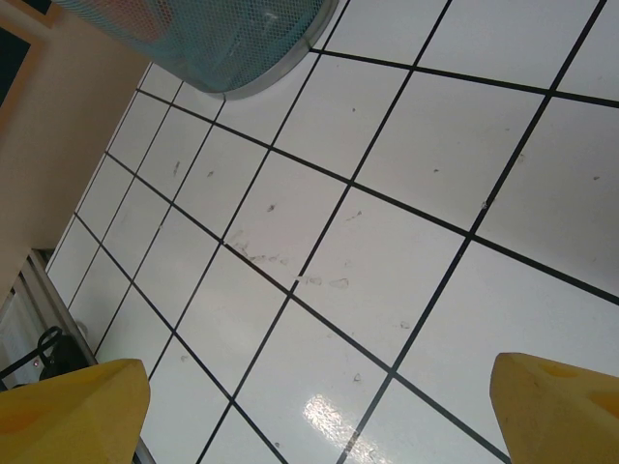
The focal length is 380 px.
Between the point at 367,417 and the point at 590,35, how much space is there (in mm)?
273

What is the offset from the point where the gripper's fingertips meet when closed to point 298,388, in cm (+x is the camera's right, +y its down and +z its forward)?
(-1.0, 7.7, 18.6)

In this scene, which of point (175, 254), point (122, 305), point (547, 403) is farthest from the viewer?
point (122, 305)

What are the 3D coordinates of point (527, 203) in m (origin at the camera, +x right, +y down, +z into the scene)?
(0.129, -0.019, 0.224)

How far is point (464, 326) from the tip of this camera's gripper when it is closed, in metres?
0.163

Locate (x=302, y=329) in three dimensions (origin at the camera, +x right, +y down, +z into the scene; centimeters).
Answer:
(-0.5, 7.1, 29.0)

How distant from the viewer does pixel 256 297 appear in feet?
1.057

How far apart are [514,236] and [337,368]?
144mm

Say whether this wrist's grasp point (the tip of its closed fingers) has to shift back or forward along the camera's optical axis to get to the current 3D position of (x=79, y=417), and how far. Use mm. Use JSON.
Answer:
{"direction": "back", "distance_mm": 25}

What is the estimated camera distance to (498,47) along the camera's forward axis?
0.846 feet

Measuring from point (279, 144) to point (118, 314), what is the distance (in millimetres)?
266

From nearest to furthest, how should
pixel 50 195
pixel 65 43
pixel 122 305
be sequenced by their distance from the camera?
1. pixel 122 305
2. pixel 65 43
3. pixel 50 195

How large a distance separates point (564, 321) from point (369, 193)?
0.146m

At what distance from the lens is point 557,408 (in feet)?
0.226

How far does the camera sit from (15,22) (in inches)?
19.07

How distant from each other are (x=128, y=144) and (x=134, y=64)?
16.7 cm

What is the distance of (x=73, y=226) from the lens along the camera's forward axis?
0.544 metres

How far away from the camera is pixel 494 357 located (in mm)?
214

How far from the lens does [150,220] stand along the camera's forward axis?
43.8cm

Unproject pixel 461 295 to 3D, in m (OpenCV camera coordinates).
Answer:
(0.093, 0.036, 0.232)

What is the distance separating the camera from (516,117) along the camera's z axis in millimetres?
240

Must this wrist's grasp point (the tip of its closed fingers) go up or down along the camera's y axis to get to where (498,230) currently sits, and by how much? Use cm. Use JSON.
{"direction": "up", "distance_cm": 3.8}

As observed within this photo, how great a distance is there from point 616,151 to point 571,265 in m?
0.067

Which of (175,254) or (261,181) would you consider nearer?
(261,181)

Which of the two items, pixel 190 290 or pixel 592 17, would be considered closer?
pixel 592 17

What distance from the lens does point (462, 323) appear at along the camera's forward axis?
0.228m

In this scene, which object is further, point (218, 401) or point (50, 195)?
point (50, 195)
